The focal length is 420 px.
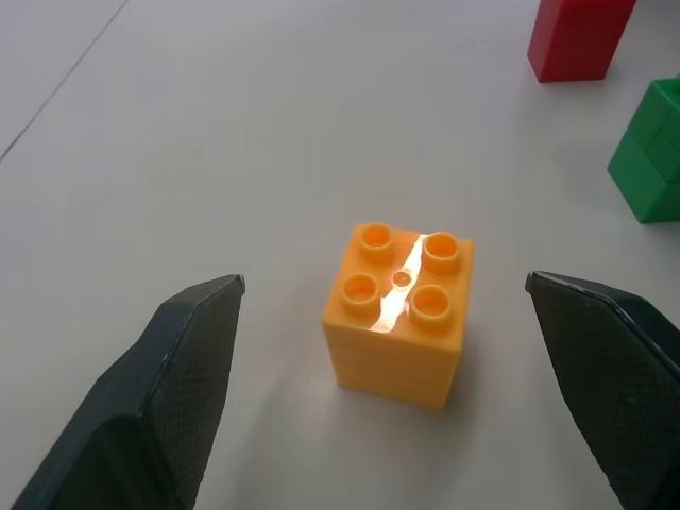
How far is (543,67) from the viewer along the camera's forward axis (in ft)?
0.676

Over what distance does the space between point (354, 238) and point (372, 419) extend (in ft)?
0.165

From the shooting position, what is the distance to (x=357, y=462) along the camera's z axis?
0.358 ft

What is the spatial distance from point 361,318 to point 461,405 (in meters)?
0.042

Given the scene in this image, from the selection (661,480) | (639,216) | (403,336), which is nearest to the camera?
(661,480)

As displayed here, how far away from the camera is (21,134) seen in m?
0.235

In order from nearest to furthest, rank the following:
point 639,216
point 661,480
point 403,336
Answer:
point 661,480 < point 403,336 < point 639,216

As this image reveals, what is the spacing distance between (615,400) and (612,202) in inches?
4.47

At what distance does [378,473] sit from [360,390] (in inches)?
0.89

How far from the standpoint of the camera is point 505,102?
20.5 centimetres

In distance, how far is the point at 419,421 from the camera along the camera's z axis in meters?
0.114

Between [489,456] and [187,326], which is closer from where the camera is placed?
[187,326]

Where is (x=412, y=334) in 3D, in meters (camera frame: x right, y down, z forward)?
(0.016, 0.018, 0.095)

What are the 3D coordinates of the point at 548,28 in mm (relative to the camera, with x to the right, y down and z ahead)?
(100, -109, 198)

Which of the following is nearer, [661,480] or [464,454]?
[661,480]

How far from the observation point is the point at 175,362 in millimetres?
62

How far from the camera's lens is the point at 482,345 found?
0.121 metres

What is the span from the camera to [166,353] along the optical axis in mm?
62

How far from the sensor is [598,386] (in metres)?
0.074

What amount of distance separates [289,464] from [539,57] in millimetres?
219

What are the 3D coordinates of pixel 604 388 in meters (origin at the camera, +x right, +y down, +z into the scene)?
(0.046, 0.023, 0.072)

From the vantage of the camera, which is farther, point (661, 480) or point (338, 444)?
point (338, 444)

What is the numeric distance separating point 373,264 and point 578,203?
9.9 cm
